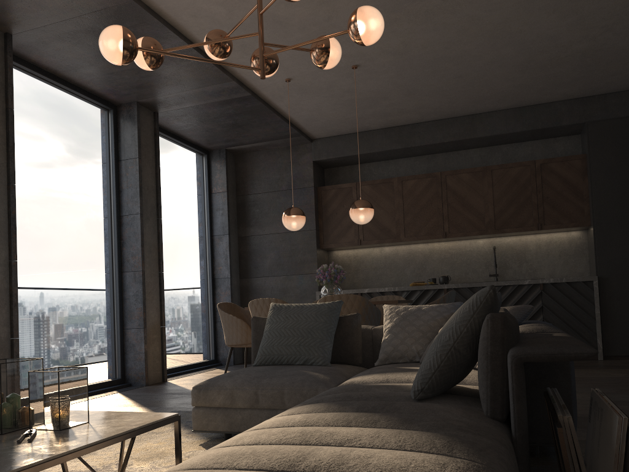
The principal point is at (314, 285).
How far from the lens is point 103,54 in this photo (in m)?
2.73

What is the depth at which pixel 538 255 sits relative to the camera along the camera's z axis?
692cm

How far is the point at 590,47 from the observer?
508 cm

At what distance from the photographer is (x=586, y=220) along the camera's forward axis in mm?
6421

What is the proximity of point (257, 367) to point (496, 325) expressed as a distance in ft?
6.19

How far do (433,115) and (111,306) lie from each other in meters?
4.43

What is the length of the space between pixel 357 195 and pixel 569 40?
10.4ft

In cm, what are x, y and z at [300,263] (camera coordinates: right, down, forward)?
(-19, -31, 749)

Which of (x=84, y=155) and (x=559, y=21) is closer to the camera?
(x=559, y=21)

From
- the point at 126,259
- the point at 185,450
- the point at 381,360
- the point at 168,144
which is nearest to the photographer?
the point at 185,450

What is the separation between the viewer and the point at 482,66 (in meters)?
5.40

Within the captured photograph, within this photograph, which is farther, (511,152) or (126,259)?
(511,152)

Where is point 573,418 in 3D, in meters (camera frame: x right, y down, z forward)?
(1.15, 0.59, 2.40)

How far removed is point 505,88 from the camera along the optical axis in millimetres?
5974

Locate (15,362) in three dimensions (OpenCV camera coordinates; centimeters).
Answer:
(-113, 29, 205)

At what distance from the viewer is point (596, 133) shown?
20.6 ft

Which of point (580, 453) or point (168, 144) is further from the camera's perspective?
point (168, 144)

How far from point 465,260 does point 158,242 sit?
3.94 meters

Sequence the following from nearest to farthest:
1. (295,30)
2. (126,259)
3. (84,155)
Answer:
(295,30), (84,155), (126,259)

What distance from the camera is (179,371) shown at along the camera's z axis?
6.65m

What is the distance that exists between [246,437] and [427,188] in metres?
6.00

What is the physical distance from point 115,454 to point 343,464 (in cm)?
199

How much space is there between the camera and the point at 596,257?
6.26 meters
